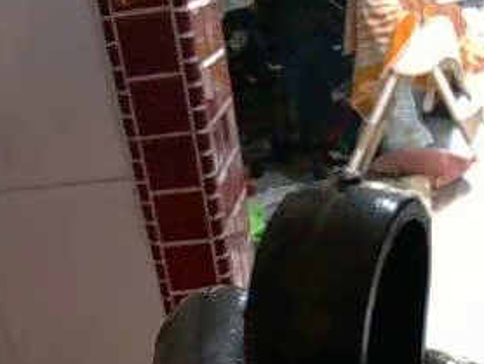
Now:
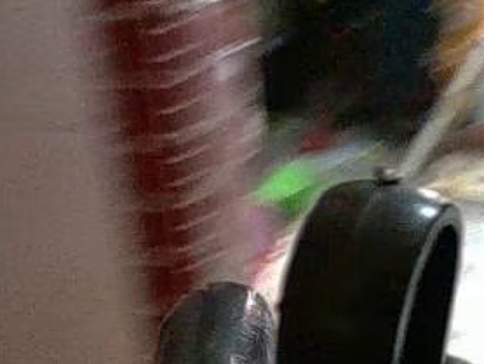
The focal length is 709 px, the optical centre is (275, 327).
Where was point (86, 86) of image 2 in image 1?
[124, 144]
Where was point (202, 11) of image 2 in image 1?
[211, 69]
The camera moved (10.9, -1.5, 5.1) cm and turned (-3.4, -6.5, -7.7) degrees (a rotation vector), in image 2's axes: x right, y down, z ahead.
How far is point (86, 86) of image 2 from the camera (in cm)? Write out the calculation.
In image 1: (124, 144)
Lens distortion: small
Without the rotation = (124, 144) rotated by (3.4, 6.5, 7.7) degrees = (233, 88)
Disparity in x = 233 − 86 = 147 px
Pixels from centre = 233 − 275 = -42 px
Depth = (focal length × move right − pixels from centre × move ahead) ÷ disparity = (709 × 10.9 − (-42) × 5.1) ÷ 147 = (7728.1 − (-214.2)) ÷ 147 = 7942.3 ÷ 147 = 54.0 cm
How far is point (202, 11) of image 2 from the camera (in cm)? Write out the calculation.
In image 1: (211, 69)
Lens distortion: small
Without the rotation = (211, 69) rotated by (3.4, 6.5, 7.7) degrees = (330, 20)
Disparity in x = 330 − 202 = 128 px
Pixels from centre = 330 − 275 = 55 px
Depth = (focal length × move right − pixels from centre × move ahead) ÷ disparity = (709 × 10.9 − 55 × 5.1) ÷ 128 = (7728.1 − 280.5) ÷ 128 = 7447.6 ÷ 128 = 58.2 cm
